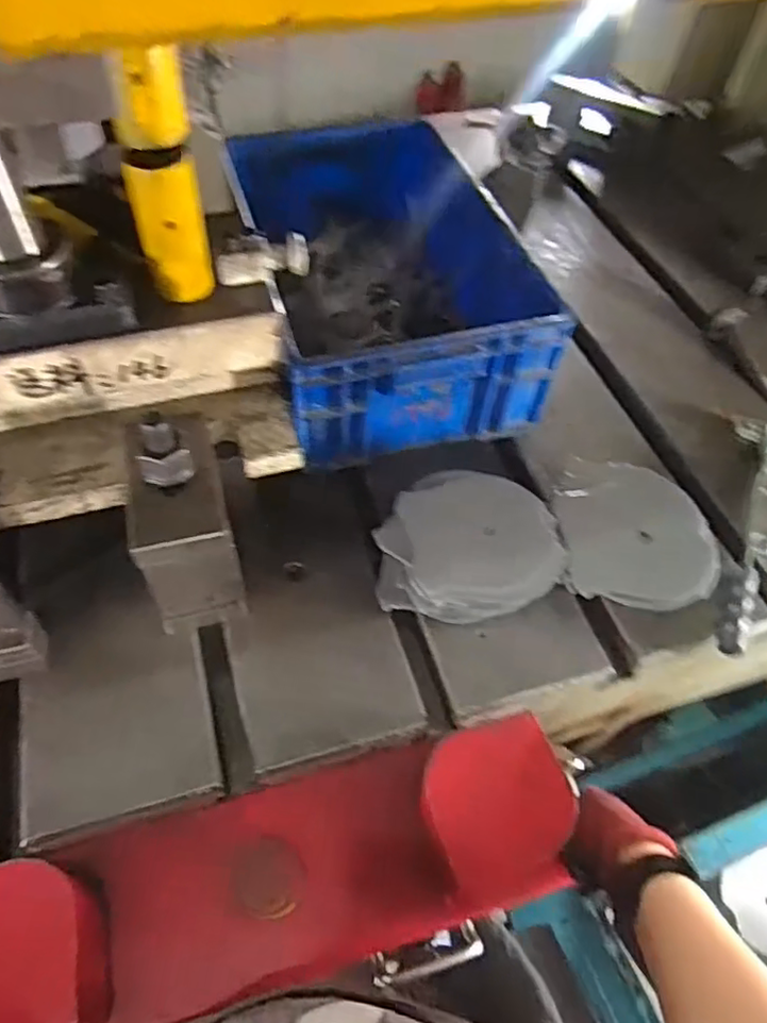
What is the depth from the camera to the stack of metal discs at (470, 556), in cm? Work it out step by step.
Opposite edges: (375, 544), (563, 544)
Real size across the line of sight ~ 19.4 cm
Apparent size = 563 - 375 = 188 px
Focal length ~ 650 px
Depth = focal length * real size / apparent size = 650 * 19.4 / 188 = 67.1 cm
